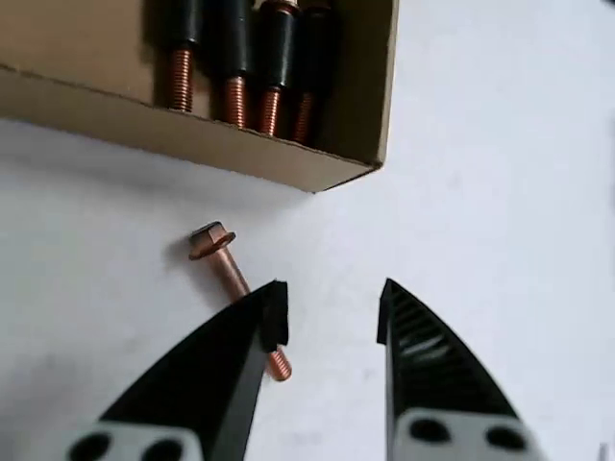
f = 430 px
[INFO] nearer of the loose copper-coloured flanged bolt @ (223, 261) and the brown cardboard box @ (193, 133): brown cardboard box
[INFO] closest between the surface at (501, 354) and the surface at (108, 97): surface at (108, 97)
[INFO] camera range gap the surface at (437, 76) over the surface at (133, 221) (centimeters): 9
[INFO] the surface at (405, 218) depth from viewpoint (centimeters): 24
